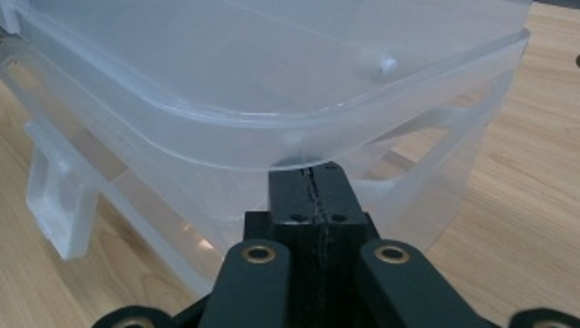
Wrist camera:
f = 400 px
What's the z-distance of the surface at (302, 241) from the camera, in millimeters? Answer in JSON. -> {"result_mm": 83}
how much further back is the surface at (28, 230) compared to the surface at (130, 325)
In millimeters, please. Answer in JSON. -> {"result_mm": 234}
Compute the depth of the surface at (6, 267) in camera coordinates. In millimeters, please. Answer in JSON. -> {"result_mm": 270}
